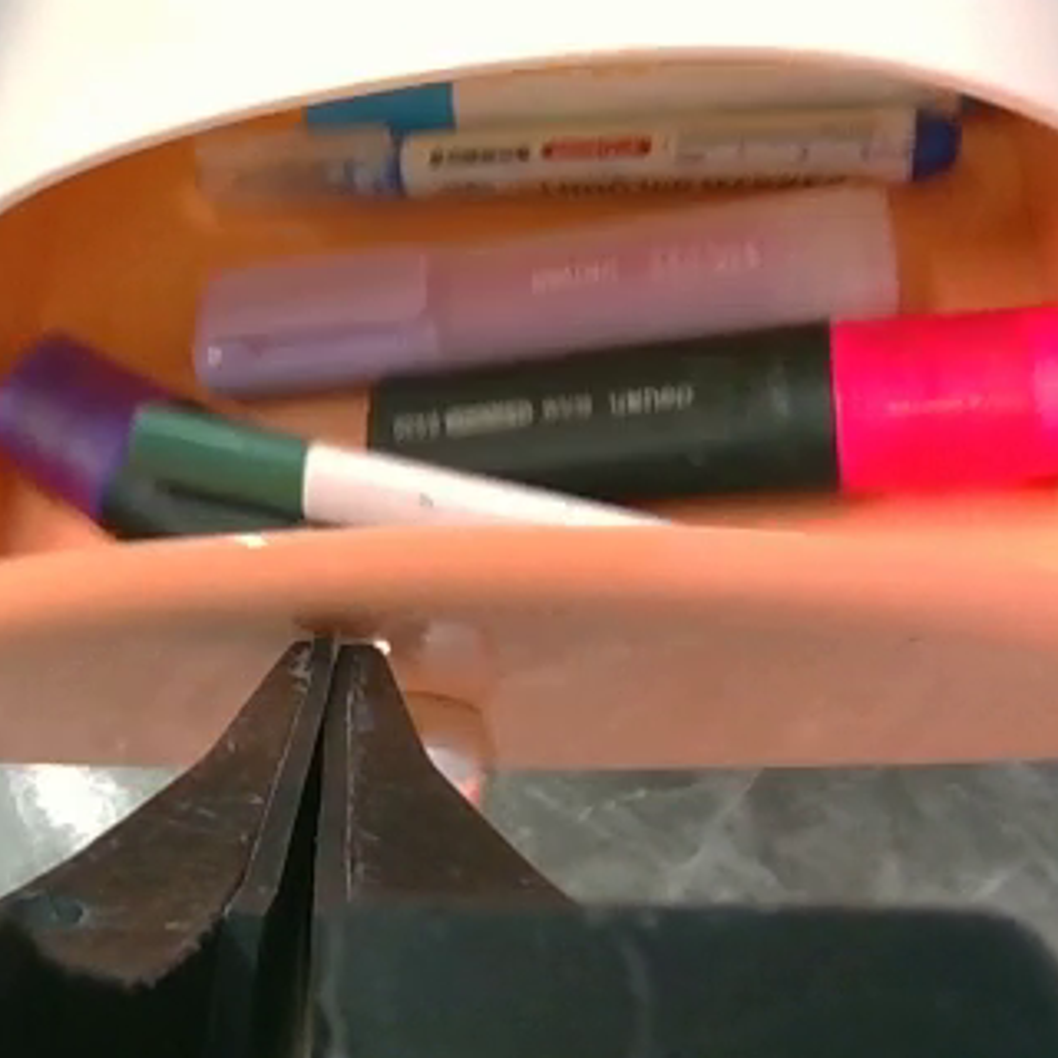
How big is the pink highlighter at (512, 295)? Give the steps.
Physical size ≈ 11.2 cm
Edges: (195, 337), (893, 246)
Apparent size = sqrt((893 - 195)^2 + (337 - 246)^2) = 704 px
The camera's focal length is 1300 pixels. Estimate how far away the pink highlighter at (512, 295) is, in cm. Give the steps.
Distance = focal length * physical size / apparent size = 1300 * 11.2 / 704 = 20.7 cm
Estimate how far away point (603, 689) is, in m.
0.17
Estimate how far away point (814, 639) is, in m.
0.15
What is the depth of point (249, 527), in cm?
19.6
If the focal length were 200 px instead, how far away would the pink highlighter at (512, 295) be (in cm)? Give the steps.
Distance = focal length * physical size / apparent size = 200 * 11.2 / 704 = 3.2 cm
